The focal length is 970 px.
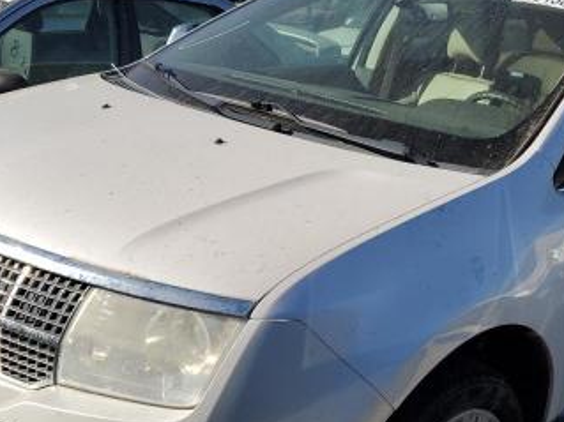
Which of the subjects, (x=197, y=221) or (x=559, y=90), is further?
(x=559, y=90)

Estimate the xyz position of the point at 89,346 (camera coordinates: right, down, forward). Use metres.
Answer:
(-0.40, 0.28, 2.02)

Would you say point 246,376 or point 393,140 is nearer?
point 246,376

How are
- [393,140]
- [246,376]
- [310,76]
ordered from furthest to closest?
1. [310,76]
2. [393,140]
3. [246,376]

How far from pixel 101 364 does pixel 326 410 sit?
1.56 feet

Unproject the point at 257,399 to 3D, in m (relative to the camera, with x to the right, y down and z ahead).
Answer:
(-0.05, 0.37, 1.90)

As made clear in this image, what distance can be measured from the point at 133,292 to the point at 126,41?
156 inches

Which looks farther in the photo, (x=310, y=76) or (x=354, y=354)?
(x=310, y=76)

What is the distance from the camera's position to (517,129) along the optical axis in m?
2.74

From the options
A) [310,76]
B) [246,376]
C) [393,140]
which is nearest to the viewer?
[246,376]

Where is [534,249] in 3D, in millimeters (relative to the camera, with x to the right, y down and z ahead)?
(673, 103, 2542)

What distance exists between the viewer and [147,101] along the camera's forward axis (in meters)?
3.14

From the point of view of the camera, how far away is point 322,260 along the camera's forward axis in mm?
2062

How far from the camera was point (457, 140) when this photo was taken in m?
2.73

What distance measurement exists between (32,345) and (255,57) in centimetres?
168

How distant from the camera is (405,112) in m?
2.95

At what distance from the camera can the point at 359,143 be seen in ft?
9.02

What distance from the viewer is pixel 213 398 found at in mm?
1906

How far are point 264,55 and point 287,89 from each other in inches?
13.5

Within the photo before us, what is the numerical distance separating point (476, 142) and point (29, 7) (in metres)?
3.25

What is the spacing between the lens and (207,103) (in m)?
3.11

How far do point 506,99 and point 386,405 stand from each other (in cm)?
120

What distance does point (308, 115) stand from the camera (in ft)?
9.70
